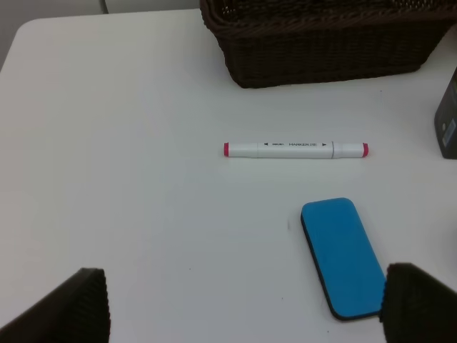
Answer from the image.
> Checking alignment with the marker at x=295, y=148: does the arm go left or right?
right
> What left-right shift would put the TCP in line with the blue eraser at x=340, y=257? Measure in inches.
right: 3.6
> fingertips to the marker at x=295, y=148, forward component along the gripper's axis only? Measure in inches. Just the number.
12.6
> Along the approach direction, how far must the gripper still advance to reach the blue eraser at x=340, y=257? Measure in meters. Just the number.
0.210
